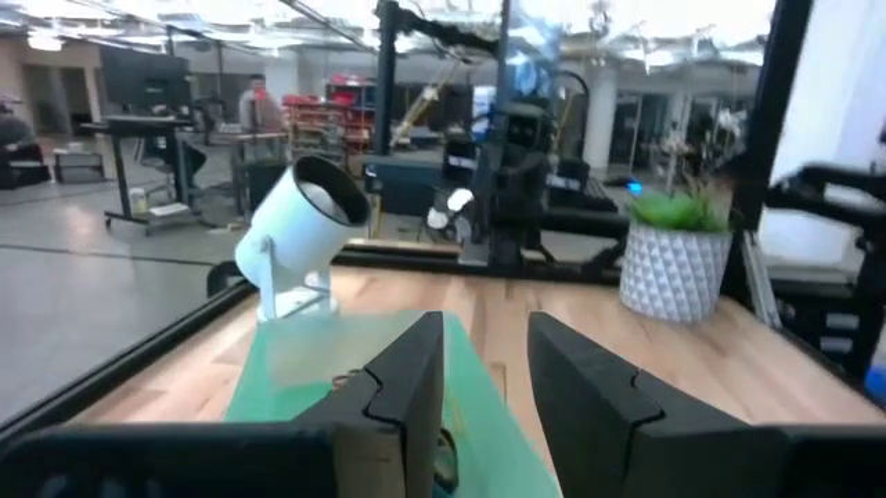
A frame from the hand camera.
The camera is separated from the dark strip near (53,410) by 36 centimeters.
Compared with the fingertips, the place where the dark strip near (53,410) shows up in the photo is lower.
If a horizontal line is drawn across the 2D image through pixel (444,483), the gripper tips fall above it.
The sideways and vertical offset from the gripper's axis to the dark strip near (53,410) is 33 centimeters left and 18 centimeters down.
